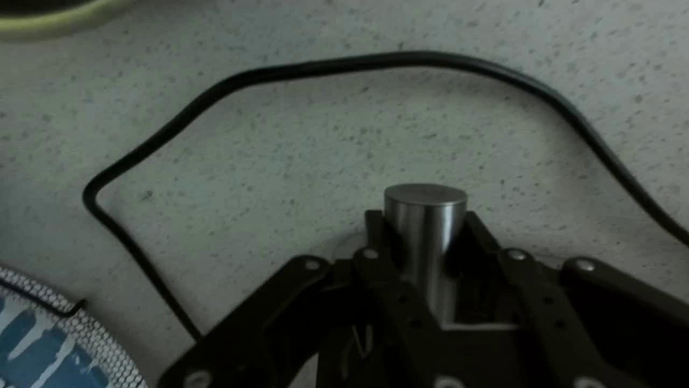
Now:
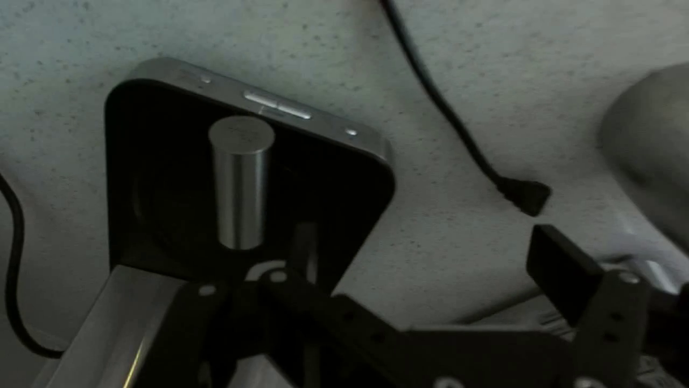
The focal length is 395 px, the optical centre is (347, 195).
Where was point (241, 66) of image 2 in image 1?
hidden
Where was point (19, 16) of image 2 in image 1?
[238, 221]
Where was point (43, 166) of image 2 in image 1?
hidden
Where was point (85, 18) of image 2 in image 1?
[292, 212]
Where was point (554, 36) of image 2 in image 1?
out of view
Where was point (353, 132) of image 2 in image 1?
hidden
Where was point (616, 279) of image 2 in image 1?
on the gripper
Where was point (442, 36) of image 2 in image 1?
[666, 161]
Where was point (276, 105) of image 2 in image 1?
hidden
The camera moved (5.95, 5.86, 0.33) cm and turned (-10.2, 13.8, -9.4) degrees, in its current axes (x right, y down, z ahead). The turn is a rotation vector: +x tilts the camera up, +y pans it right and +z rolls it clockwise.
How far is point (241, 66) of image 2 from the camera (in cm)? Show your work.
Match in image 1: hidden, so can't triangulate
Estimated depth: about 24.2 cm
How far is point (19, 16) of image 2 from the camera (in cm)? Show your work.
Match in image 1: (238, 221)
Lens distortion: small
Corrected for the turn = (238, 221) rotated by (10.2, -13.8, 9.4) degrees = (128, 121)
Shift in x = 128 - 19 = 109 px
Pixels from centre = 128 - 347 = -219 px
Depth = (focal length * move right - pixels from centre * move ahead) / shift = (395 * 5.95 - (-219) * 0.33) / 109 = (2350.25 - (-72.27)) / 109 = 2422.52 / 109 = 22.2 cm
